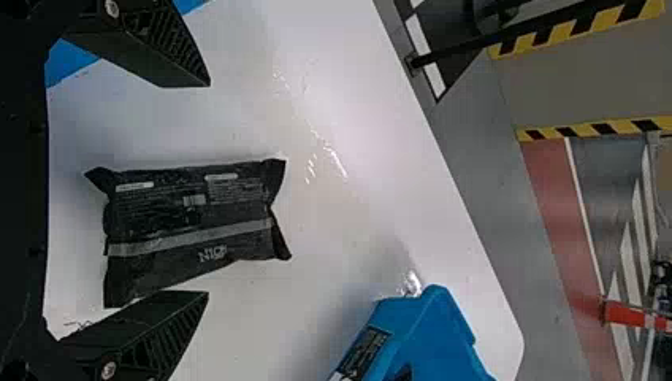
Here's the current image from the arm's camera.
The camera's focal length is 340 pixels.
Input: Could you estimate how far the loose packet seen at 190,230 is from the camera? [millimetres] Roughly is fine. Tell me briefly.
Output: 232 mm or so.
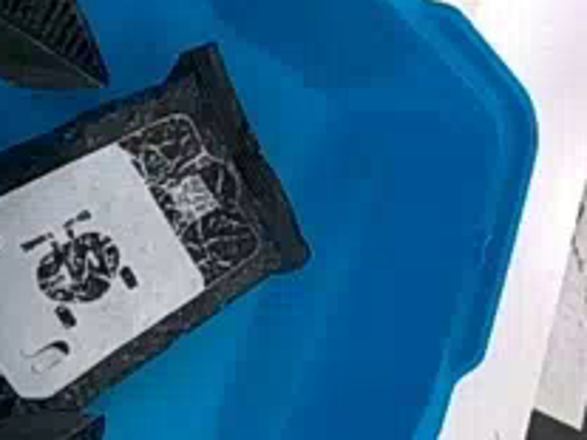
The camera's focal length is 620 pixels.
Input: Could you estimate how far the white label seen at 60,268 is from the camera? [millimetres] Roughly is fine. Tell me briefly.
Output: 184 mm or so.
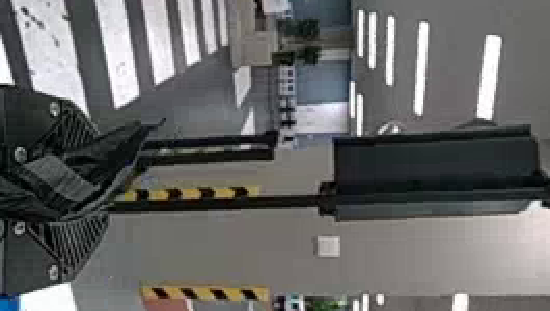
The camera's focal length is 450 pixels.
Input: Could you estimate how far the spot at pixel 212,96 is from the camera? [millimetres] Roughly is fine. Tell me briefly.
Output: 5115 mm or so.
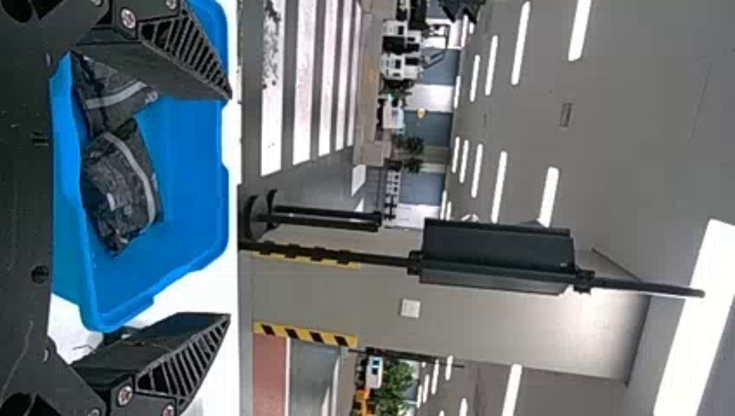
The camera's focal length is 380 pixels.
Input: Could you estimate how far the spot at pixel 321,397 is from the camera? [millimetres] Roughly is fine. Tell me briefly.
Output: 5763 mm or so.
